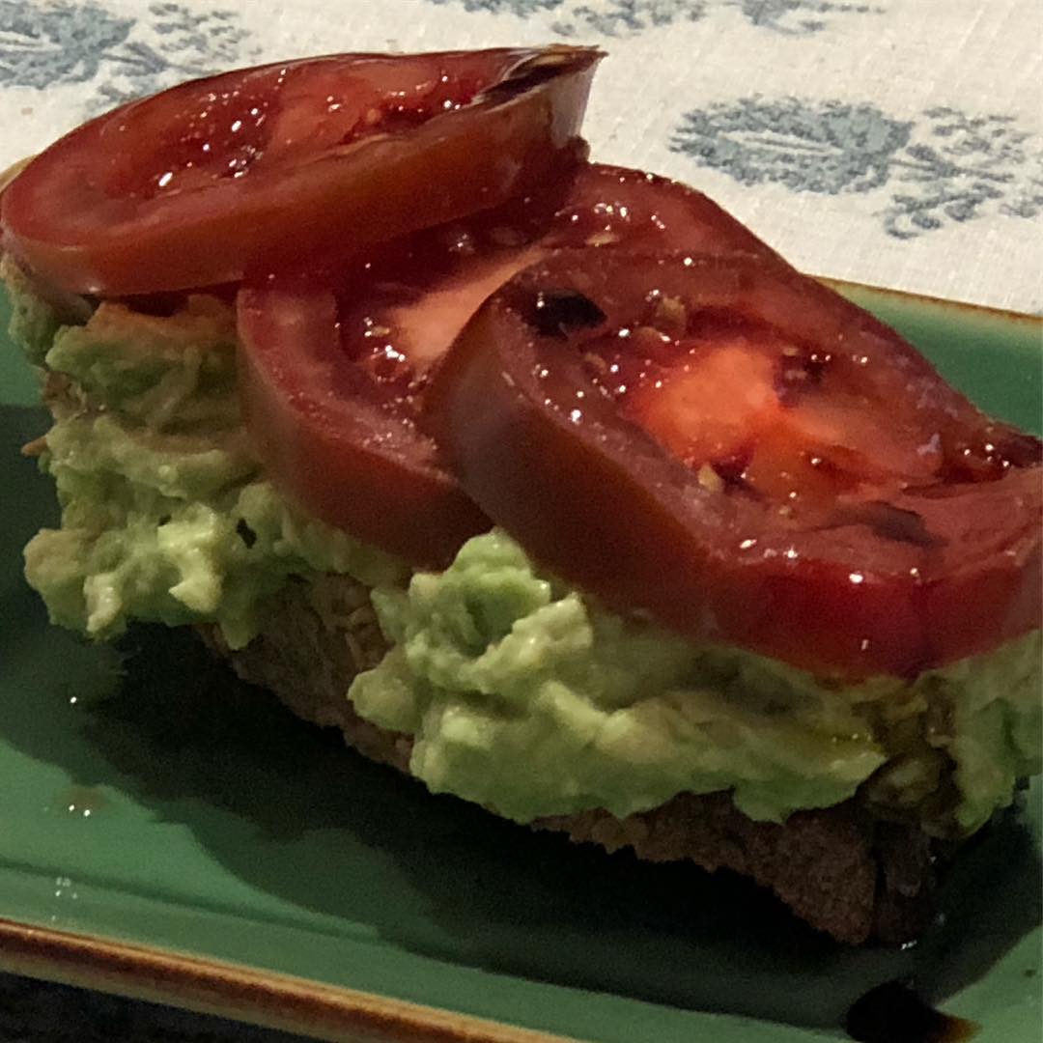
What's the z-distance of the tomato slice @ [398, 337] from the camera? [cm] It's roughly 31.1 cm from the lens.
